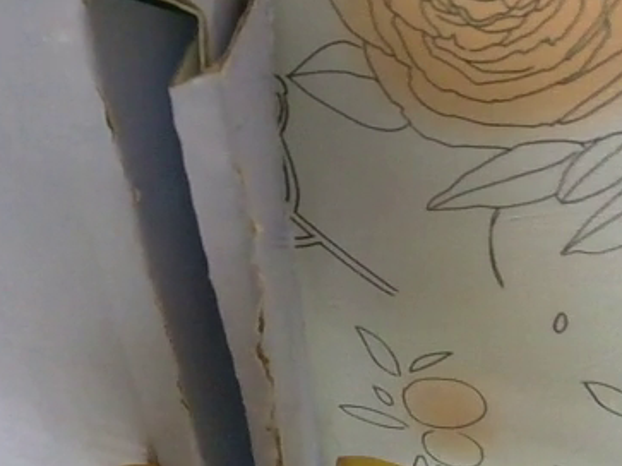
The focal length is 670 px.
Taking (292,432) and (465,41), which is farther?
(292,432)

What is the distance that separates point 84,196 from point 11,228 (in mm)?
16

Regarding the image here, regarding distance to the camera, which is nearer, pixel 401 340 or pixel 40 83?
pixel 40 83

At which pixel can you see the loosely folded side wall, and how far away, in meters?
(227,252), 0.087 meters

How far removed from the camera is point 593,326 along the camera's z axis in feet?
0.302

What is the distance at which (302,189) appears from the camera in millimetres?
95

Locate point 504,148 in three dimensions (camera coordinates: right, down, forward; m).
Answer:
(0.023, -0.010, 0.083)

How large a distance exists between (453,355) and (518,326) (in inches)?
0.44

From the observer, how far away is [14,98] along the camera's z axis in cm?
8.3

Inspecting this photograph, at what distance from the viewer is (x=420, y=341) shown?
0.336 ft

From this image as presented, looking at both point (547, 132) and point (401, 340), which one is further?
point (401, 340)

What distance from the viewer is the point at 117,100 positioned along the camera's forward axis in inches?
3.14

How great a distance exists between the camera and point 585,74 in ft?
0.249

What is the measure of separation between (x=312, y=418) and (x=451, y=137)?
5.6 cm

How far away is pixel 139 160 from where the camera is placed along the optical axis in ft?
0.275

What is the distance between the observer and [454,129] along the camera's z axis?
0.274ft

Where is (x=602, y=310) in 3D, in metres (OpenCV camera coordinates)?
(0.037, 0.010, 0.090)
